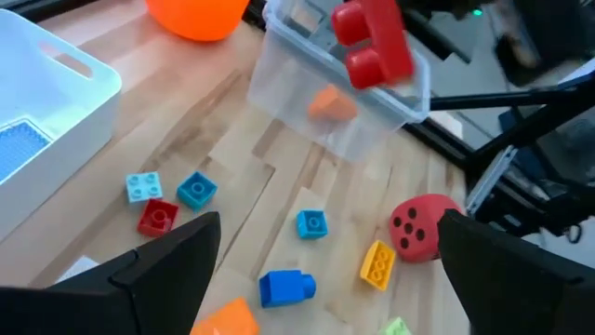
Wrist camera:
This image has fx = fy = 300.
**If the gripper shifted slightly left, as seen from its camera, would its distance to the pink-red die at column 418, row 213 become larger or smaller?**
larger

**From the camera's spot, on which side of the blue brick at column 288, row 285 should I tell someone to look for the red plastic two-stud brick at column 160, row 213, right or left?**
left

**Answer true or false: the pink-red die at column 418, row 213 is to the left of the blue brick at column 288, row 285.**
false

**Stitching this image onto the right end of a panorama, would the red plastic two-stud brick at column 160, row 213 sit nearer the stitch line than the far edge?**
yes

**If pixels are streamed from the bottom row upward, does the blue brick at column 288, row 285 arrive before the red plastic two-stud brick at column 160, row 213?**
yes

